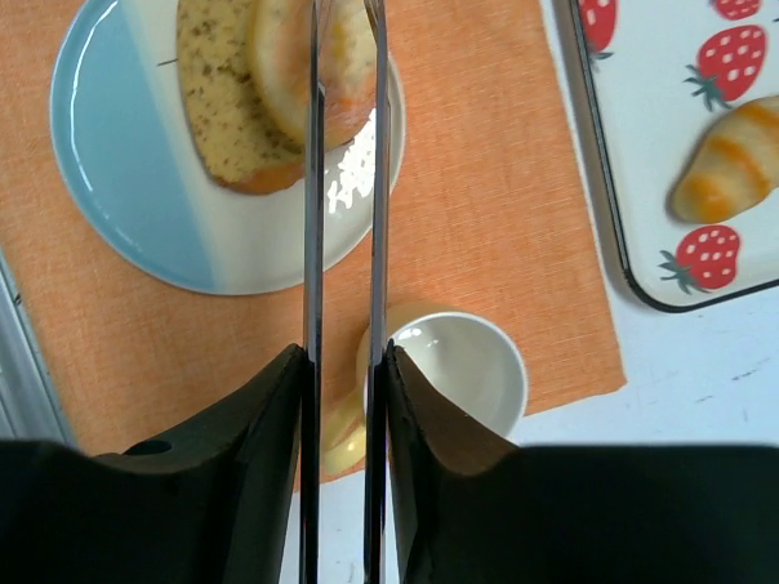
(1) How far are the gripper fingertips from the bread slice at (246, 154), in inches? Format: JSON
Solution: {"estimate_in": 7.2}
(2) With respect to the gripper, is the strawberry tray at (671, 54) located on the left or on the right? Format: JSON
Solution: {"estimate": "right"}
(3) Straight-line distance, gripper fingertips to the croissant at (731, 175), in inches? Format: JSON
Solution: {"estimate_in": 12.4}
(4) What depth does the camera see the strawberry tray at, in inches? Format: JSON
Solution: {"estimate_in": 13.4}
